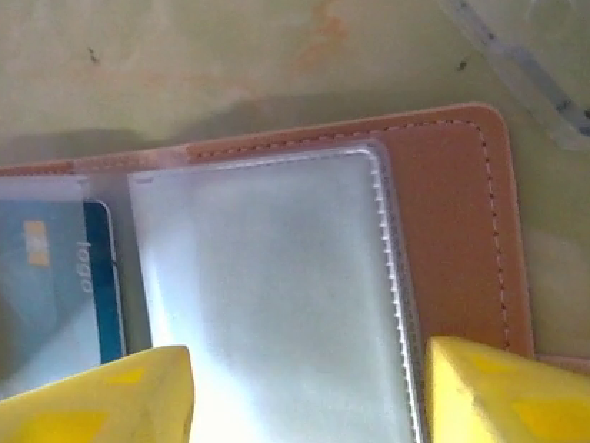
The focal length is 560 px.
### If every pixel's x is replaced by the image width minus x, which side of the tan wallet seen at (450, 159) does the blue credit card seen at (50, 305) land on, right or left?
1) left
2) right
2

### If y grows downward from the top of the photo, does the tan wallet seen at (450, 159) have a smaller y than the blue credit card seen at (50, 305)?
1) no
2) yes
2

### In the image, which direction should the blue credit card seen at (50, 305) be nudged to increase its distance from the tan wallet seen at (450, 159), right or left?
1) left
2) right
1

